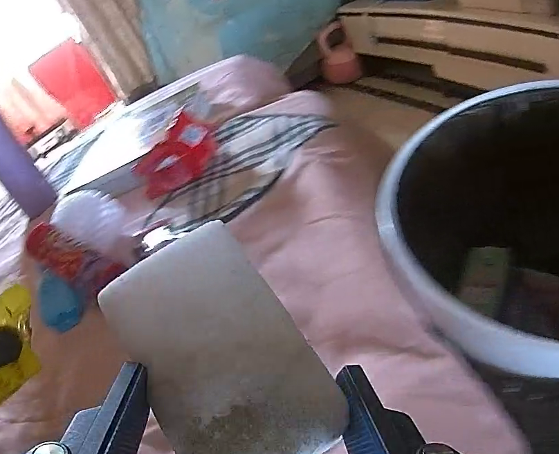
Query: How far does the surface at x=485, y=21 sit from the surface at x=451, y=91? Give it in cm.
Result: 31.8
Query: Determine whether the surface at x=72, y=108 or the surface at x=135, y=82 is closer to the camera.
Result: surface at x=135, y=82
Query: For this image, determine the depth of the surface at x=541, y=172. Give it in cm.
Result: 23.4
Query: How distant is the surface at x=135, y=82 from the surface at x=94, y=101? Give it in cm.
Result: 87.7
Query: The surface at x=451, y=91 — depth? Give it in cm.
Result: 117.9
Query: I need to know: is the surface at x=328, y=430 nearer the camera than the surface at x=485, y=21 is? Return a boolean.
Result: true
Query: Would you say the surface at x=94, y=101 lies more than 110 cm from where the camera is? Return a boolean.
Result: true
